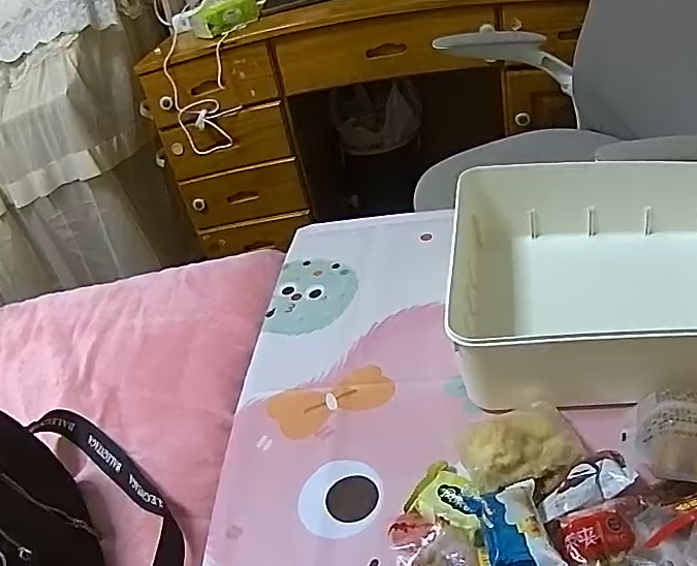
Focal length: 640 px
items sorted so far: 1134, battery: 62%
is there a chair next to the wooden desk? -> yes, a grey one
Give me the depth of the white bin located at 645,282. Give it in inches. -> 22.1 inches.
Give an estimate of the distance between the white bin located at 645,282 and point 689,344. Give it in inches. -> 6.9 inches.
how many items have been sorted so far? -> 1134 items
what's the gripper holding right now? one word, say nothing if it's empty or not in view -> nothing
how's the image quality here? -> it's fairly bright but a bit soft, with the space under the desk quite dark.
